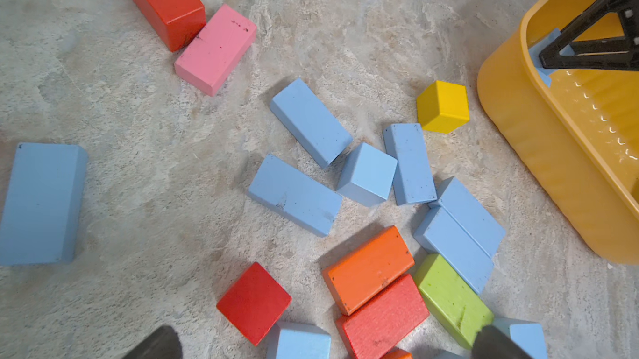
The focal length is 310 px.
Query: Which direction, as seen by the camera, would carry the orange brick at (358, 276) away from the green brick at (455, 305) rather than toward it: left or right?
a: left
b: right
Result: a
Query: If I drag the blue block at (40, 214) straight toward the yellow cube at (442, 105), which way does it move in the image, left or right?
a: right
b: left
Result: a
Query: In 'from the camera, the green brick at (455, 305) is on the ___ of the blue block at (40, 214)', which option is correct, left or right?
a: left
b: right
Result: b
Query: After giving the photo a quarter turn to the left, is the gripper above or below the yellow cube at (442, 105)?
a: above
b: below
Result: b
